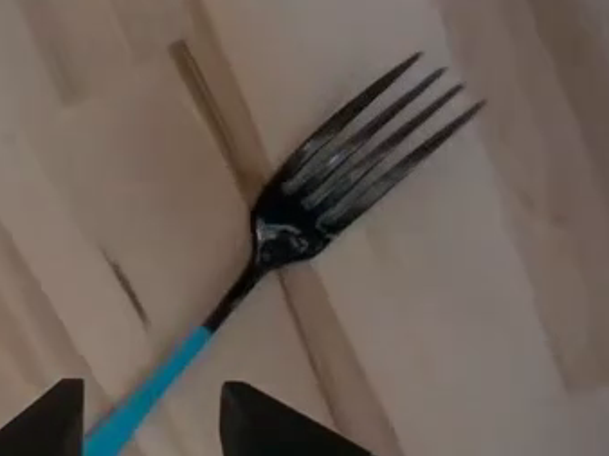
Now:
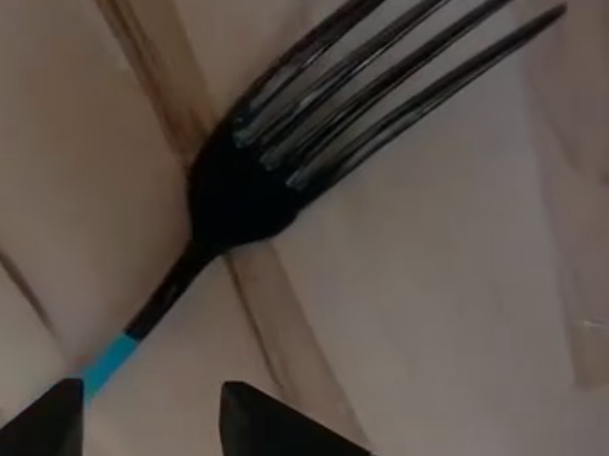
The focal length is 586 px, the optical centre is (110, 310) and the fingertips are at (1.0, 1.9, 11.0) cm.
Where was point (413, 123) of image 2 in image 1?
[402, 178]
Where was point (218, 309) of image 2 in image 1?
[272, 314]
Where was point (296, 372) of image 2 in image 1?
[333, 369]
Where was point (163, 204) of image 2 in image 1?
[231, 231]
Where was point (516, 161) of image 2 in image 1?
[486, 208]
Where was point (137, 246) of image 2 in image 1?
[213, 263]
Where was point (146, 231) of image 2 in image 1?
[218, 250]
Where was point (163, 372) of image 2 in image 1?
[229, 365]
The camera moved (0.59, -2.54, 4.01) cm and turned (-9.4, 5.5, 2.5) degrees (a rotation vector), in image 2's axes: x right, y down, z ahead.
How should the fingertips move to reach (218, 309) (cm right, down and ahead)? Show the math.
Same point in image 1: (272, 314)
Lens distortion: small
Without the rotation = (272, 314) rotated by (9.4, -5.5, -2.5) degrees = (212, 212)
Shift in y = 212 - 309 = -97 px
Pixels from centre = 212 - 310 = -98 px
Depth = (focal length · move down - pixels from centre · move ahead) / shift = (586 · (-2.54) - (-98) · 4.01) / (-97) = (-1488.44 - (-392.98)) / (-97) = -1095.46 / (-97) = 11.3 cm
Right of the camera = (x - centre x) · depth / focal length = (218 - 110) · 11.3 / 586 = 2.1 cm
Down from the camera = (y - centre y) · depth / focal length = (309 - 310) · 11.3 / 586 = 0.0 cm
Offset = (right, down, depth) - fingertips = (2.1, 0.0, 11.3) - (1.0, 1.9, 11.0) = (1.1, -1.9, 0.3) cm
Is that point where the fingertips would close? maybe
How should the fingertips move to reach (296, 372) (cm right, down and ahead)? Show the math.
Same point in image 1: (333, 369)
Lens distortion: small
Without the rotation = (333, 369) rotated by (9.4, -5.5, -2.5) degrees = (270, 264)
Shift in y = 264 - 372 = -108 px
Pixels from centre = 264 - 310 = -46 px
Depth = (focal length · move down - pixels from centre · move ahead) / shift = (586 · (-2.54) - (-46) · 4.01) / (-108) = (-1488.44 - (-184.46)) / (-108) = -1303.98 / (-108) = 12.1 cm
Right of the camera = (x - centre x) · depth / focal length = (296 - 110) · 12.1 / 586 = 3.8 cm
Down from the camera = (y - centre y) · depth / focal length = (372 - 310) · 12.1 / 586 = 1.3 cm
Offset = (right, down, depth) - fingertips = (3.8, 1.3, 12.1) - (1.0, 1.9, 11.0) = (2.8, -0.6, 1.1) cm
Is that point where the fingertips would close? maybe
